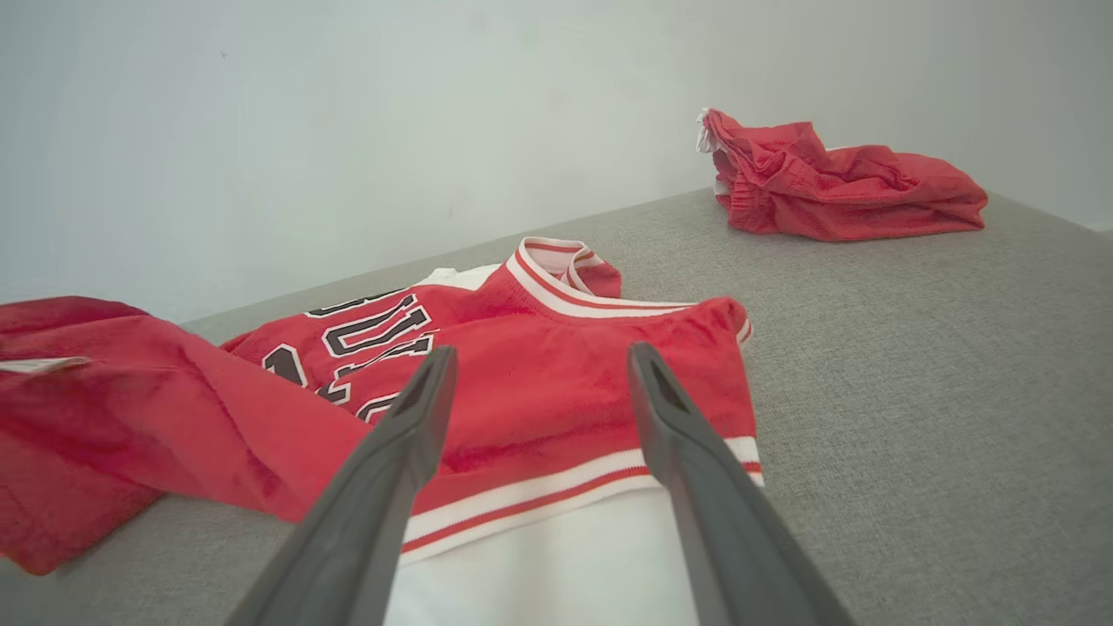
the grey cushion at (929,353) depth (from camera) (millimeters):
191
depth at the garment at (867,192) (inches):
10.2
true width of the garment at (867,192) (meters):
0.059
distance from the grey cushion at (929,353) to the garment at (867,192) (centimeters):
12.1
